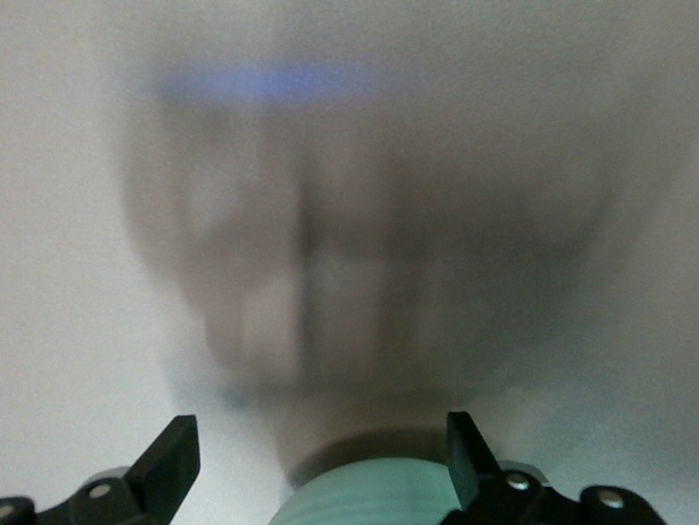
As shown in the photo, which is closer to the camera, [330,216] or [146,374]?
[330,216]

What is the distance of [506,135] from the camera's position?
0.114 meters

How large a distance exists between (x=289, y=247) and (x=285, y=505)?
108mm

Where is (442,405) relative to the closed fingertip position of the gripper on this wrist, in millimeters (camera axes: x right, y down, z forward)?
(48, -2, 10)

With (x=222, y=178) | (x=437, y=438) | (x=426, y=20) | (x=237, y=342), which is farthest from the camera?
(x=437, y=438)

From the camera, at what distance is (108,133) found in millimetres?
115

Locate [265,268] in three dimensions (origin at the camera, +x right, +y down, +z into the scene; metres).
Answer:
(-0.028, 0.001, 0.138)

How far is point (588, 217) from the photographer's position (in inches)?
5.03

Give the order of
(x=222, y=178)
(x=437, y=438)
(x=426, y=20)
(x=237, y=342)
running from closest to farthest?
(x=426, y=20) < (x=222, y=178) < (x=237, y=342) < (x=437, y=438)

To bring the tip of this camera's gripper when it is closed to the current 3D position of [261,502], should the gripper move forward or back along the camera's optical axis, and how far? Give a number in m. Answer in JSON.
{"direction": "forward", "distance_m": 0.051}

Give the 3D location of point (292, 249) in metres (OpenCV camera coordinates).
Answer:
(-0.019, -0.005, 0.134)

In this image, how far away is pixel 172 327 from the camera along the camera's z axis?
15.2 cm

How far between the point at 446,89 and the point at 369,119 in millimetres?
21

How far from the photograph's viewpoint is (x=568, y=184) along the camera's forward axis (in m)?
0.122

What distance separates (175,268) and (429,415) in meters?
0.116

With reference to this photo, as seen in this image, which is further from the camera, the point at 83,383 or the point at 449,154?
the point at 83,383

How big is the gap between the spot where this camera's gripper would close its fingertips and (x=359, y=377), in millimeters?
21

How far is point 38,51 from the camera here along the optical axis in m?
0.104

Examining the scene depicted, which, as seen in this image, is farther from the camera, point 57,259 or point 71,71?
point 57,259

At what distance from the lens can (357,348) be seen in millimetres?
157

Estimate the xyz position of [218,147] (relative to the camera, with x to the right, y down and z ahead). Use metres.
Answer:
(-0.037, -0.032, 0.117)

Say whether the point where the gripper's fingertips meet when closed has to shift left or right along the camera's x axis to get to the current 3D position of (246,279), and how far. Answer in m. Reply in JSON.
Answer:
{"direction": "left", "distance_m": 0.024}

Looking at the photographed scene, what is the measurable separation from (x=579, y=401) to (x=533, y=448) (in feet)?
0.111

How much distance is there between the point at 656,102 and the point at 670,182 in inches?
1.00

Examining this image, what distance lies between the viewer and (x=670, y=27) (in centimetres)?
10.0

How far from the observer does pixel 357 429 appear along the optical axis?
18.2cm
